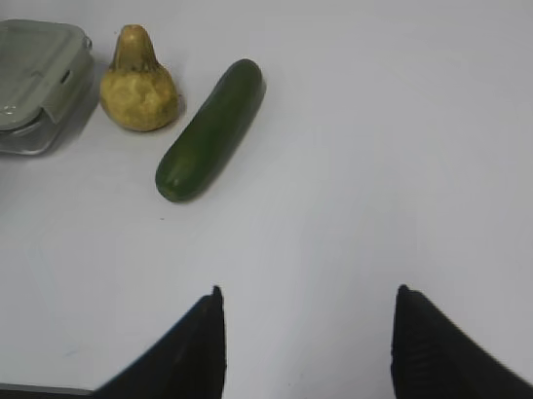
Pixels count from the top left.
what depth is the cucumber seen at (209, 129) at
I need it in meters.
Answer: 0.410 meters.
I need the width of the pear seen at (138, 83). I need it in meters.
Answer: It measures about 0.062 meters.
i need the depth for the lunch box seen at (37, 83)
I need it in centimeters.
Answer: I'd say 40.9 centimeters.
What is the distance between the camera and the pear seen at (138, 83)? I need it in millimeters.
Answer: Close to 415 millimeters.
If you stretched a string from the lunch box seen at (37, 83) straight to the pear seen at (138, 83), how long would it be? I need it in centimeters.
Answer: It's about 8.4 centimeters.
